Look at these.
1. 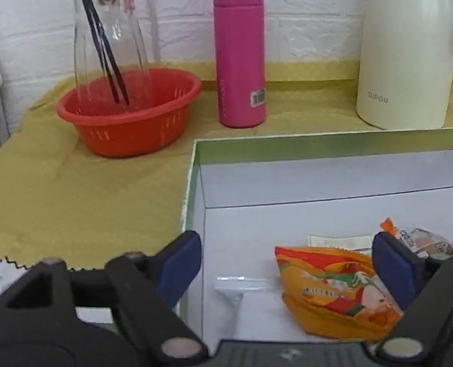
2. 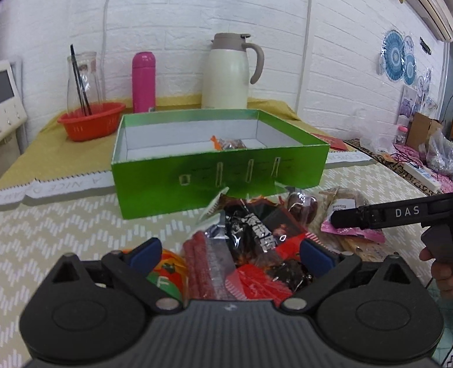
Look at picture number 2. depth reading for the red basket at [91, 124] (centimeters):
39.5
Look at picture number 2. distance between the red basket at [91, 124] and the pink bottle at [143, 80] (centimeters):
17.1
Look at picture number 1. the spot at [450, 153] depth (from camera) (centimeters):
30.3
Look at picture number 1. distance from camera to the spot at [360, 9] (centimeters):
47.0
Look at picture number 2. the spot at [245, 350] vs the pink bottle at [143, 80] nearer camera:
spot at [245, 350]
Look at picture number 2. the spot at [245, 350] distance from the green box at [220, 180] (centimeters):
20.0
